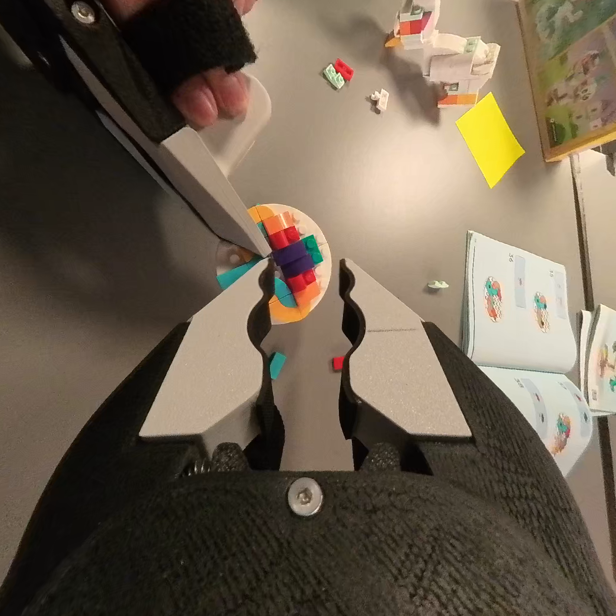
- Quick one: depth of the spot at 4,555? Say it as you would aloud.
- Fourteen centimetres.
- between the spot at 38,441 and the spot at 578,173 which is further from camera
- The spot at 578,173.
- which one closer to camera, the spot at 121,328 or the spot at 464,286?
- The spot at 121,328.
